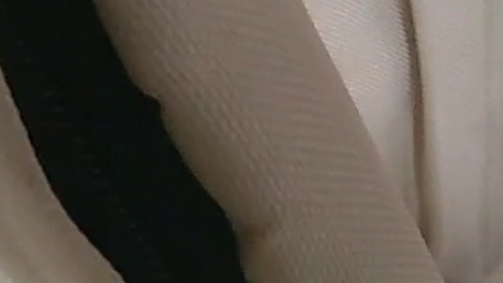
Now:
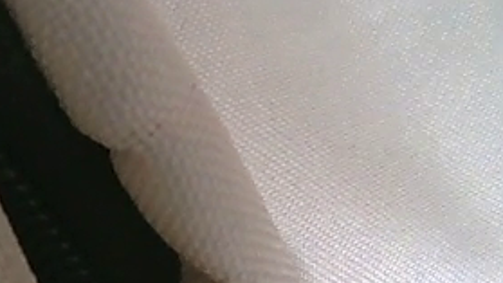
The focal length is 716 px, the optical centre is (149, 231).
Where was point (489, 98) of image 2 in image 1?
out of view
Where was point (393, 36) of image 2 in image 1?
out of view
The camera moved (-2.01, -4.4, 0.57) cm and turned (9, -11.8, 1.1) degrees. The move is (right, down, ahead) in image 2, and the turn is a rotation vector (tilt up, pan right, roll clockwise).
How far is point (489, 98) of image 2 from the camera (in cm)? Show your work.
Match in image 1: out of view, so can't triangulate
Depth by eye ≈ 13.8 cm
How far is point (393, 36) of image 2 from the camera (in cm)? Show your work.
Match in image 1: out of view, so can't triangulate
Depth by eye ≈ 13.1 cm
